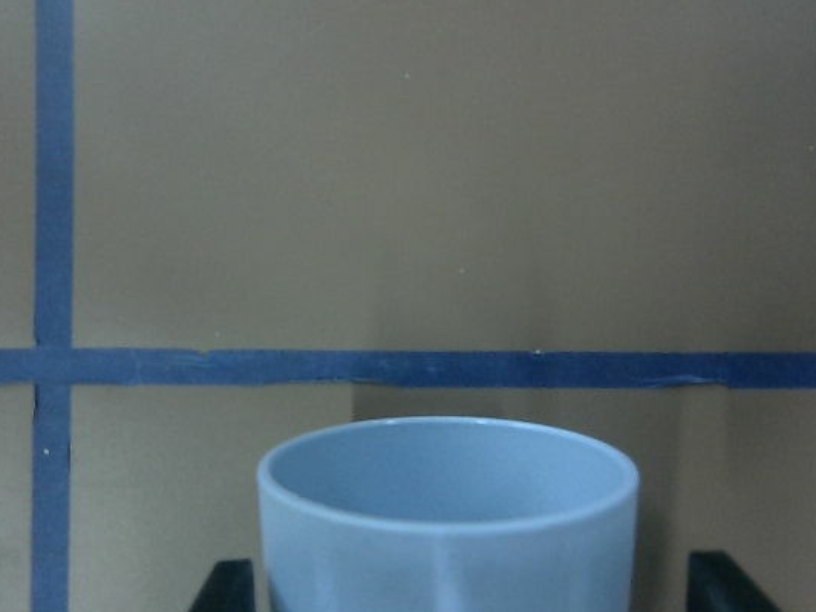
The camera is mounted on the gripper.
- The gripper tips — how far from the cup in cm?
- 4.2 cm
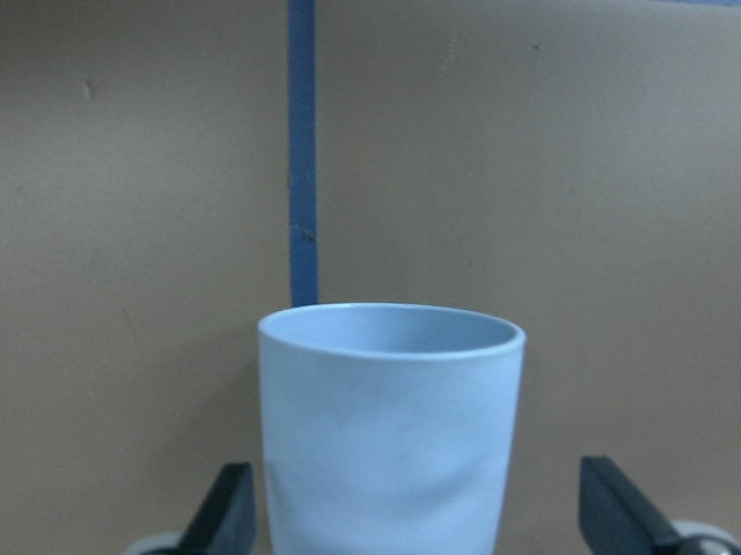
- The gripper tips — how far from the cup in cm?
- 4.2 cm
